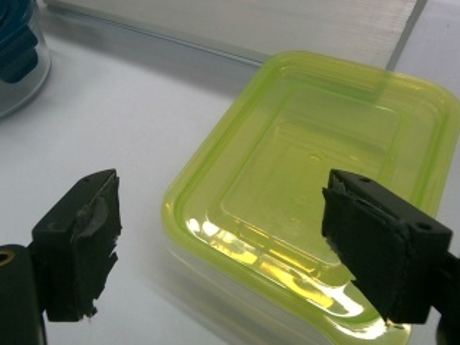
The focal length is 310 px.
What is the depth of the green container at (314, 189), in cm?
18.2
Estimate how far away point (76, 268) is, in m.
0.068
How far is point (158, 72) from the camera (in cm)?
29.1
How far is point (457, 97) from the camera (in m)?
0.228
